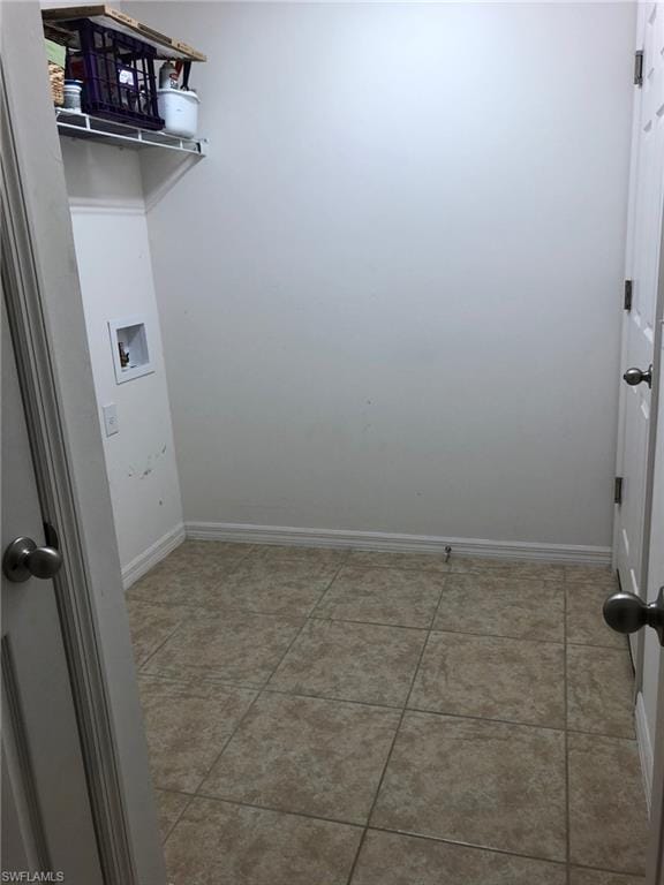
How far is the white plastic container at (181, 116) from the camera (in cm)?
274.4
